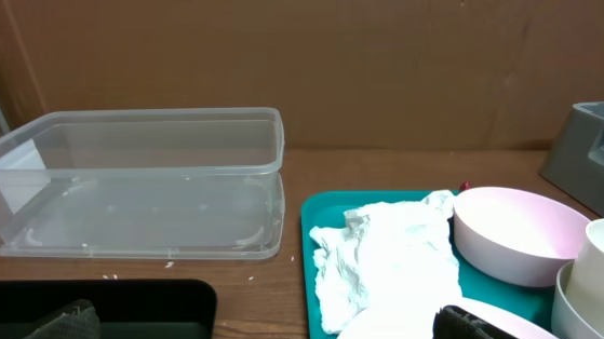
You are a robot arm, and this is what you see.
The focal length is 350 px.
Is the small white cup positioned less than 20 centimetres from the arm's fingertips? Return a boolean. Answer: false
